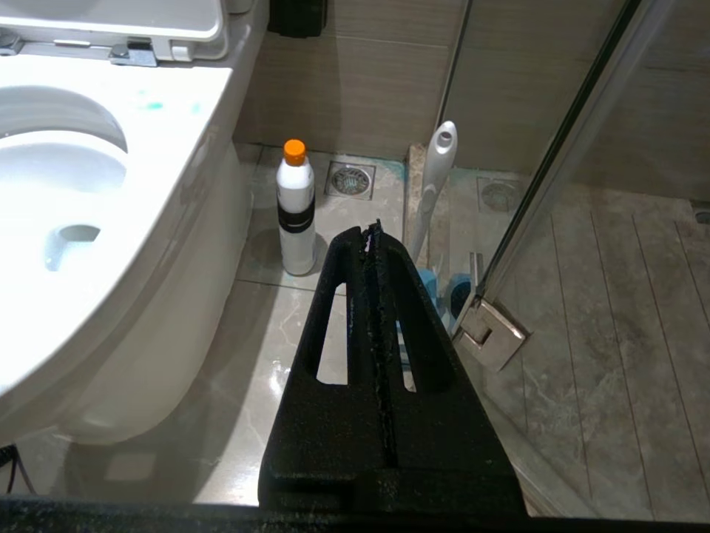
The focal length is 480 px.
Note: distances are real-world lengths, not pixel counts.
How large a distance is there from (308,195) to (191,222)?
25.4cm

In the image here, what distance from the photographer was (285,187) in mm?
696

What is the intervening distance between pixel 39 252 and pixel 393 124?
2.199 feet

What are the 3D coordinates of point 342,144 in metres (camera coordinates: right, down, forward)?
(-0.034, -0.262, 1.015)

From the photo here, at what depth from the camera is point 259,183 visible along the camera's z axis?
995 mm

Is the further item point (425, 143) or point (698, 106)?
point (425, 143)

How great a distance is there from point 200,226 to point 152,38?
0.216m

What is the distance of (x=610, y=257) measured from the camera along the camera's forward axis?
354mm

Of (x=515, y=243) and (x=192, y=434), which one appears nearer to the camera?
(x=515, y=243)

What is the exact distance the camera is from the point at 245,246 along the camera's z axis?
897 mm

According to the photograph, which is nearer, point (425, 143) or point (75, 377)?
point (75, 377)

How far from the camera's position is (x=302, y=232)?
2.540 feet

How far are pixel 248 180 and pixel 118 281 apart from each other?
641 mm

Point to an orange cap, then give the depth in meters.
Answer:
(295, 152), 0.676 meters

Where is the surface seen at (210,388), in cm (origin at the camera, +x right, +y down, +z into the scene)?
(-23.5, 19.4, 74.4)

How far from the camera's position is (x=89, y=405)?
47.9 centimetres

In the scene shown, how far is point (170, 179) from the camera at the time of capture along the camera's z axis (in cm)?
45.0

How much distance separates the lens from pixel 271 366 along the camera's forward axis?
774 mm
